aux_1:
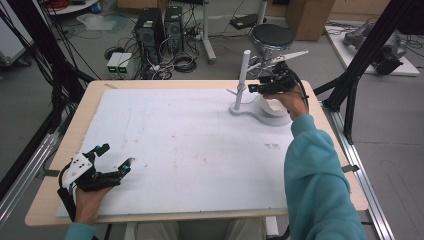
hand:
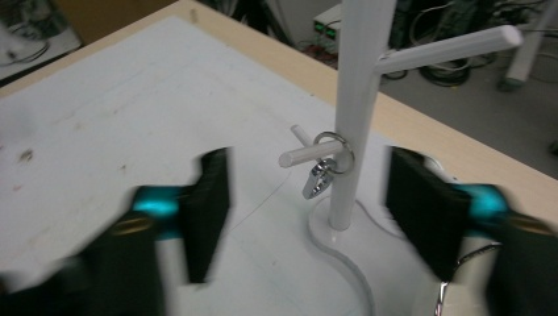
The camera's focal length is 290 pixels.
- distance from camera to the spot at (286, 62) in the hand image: 46.1 cm
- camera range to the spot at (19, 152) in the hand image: 39.3 cm
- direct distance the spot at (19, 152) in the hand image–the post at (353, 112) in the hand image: 46.8 cm
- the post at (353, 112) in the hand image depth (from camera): 14.7 cm
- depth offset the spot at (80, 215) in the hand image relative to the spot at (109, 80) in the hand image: -14.8 cm
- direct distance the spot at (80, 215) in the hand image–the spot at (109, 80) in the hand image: 24.9 cm
